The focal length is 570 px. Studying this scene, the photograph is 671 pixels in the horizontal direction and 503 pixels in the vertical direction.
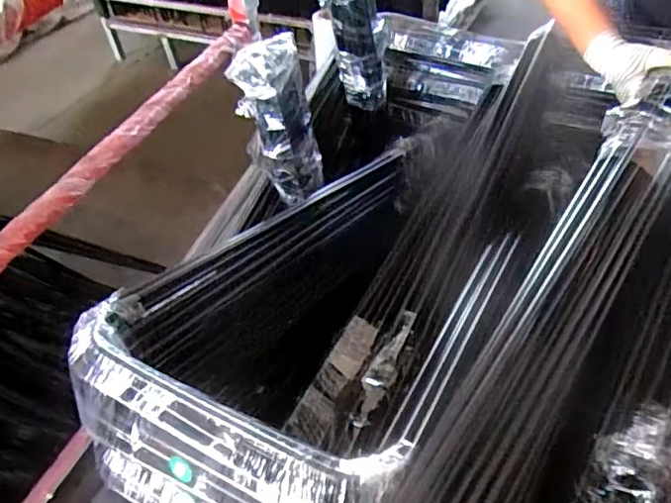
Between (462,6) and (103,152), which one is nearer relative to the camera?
(103,152)

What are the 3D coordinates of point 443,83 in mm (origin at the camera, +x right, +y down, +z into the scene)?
(223, -345, 1167)

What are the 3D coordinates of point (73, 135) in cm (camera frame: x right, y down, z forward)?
(-121.7, -54.1, 263.5)

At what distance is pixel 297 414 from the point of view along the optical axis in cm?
76.3

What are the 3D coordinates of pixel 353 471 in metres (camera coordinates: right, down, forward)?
(0.014, 0.164, 0.421)

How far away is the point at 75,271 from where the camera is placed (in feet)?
3.620

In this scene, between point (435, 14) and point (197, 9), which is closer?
point (435, 14)

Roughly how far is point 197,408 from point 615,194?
51.1 cm

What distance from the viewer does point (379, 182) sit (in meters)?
0.958

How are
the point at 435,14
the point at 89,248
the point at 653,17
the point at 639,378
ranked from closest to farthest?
the point at 639,378 → the point at 653,17 → the point at 89,248 → the point at 435,14

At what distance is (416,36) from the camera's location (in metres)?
1.127

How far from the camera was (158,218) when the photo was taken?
6.570ft

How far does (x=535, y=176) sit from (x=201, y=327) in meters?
0.578

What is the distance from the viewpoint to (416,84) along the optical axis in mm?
1195

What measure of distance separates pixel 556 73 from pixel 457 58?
18.8cm

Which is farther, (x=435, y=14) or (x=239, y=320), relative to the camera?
(x=435, y=14)

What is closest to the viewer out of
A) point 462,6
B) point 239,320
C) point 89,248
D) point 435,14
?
point 239,320

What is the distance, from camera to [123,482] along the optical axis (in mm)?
584

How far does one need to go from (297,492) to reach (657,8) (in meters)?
0.973

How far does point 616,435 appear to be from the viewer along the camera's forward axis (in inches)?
24.65

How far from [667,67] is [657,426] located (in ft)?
1.611

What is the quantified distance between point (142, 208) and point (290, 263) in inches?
50.45

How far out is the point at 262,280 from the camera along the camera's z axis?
2.582ft
